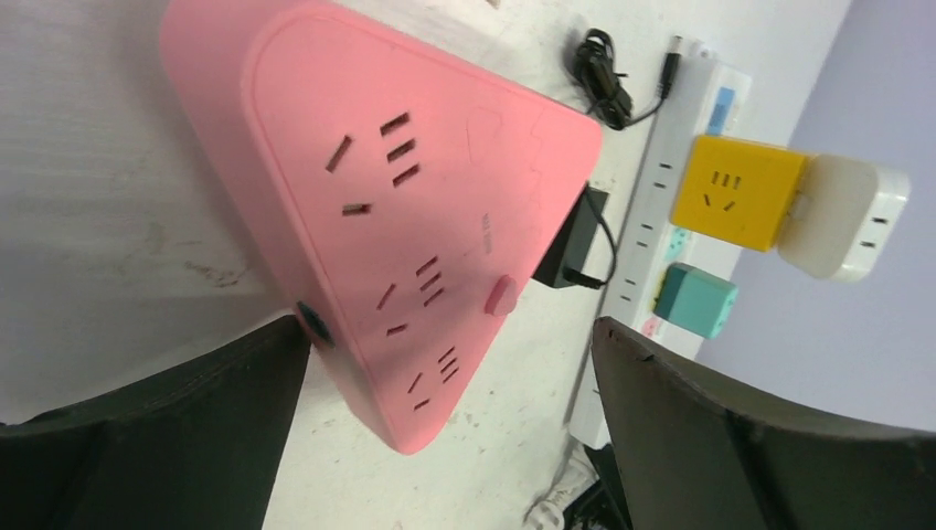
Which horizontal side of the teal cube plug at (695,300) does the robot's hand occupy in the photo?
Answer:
left
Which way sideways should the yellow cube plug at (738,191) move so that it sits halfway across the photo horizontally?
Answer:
left
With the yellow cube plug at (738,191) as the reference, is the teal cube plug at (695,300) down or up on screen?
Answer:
down
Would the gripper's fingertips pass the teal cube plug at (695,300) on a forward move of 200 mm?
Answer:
yes
